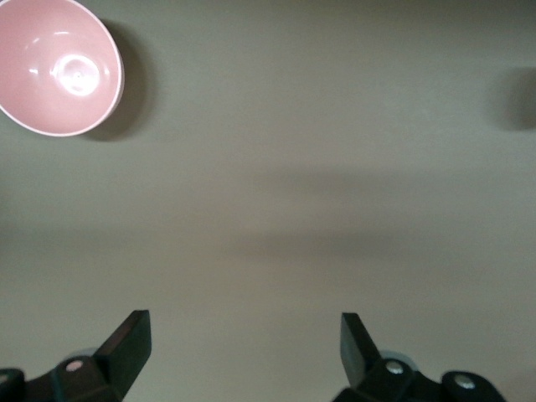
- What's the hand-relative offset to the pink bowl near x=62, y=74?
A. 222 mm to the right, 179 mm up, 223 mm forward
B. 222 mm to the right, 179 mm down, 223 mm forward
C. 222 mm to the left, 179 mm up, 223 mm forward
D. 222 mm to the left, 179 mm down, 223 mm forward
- C
